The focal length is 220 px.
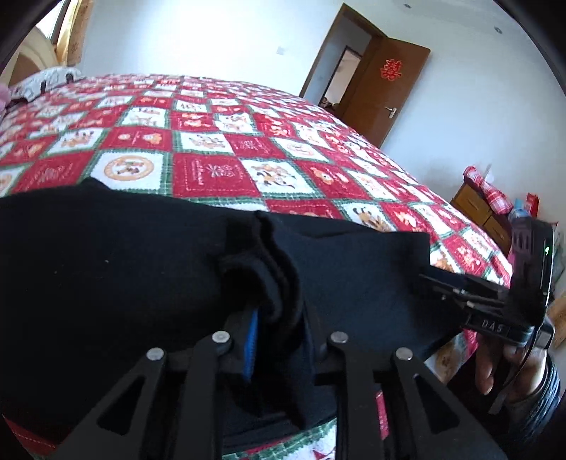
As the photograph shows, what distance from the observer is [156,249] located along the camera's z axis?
111 mm

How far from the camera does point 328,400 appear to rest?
93mm

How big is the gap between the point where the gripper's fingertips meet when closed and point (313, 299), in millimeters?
23

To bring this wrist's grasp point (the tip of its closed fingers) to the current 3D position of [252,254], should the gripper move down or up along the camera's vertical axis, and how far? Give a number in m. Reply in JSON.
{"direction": "up", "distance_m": 0.028}

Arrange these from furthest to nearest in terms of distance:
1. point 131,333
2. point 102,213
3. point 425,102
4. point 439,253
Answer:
point 425,102
point 439,253
point 102,213
point 131,333

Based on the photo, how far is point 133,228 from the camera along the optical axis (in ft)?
0.360

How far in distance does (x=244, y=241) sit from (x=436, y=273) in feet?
0.695

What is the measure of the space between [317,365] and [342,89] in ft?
15.868

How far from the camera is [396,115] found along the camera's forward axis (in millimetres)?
1937

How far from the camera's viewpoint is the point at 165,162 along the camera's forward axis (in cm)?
19.8

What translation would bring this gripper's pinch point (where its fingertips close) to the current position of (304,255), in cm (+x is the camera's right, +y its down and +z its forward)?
(1.8, -2.6, 0.7)

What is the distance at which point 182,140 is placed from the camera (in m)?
0.254

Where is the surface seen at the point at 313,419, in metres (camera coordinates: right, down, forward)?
(0.020, 0.095, 0.085)

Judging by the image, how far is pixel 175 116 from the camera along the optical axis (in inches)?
12.90

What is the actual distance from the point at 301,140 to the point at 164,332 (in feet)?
1.423

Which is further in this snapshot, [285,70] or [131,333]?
[285,70]

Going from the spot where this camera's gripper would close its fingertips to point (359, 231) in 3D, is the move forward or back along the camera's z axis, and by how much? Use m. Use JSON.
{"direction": "forward", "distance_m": 0.062}

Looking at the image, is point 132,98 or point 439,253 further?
point 132,98

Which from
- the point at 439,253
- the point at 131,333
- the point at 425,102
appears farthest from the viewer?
the point at 425,102

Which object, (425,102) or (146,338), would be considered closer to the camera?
(146,338)

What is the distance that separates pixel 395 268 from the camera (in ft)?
0.572

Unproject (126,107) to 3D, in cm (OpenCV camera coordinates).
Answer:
(-30.3, -26.9, 29.4)

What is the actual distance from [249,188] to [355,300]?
148mm

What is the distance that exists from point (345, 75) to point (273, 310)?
4932 mm

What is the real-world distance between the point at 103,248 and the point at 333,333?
5.03 inches

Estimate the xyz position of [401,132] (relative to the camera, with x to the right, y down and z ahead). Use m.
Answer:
(1.470, -1.284, 2.000)

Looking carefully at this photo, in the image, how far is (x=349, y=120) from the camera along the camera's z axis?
2.527m
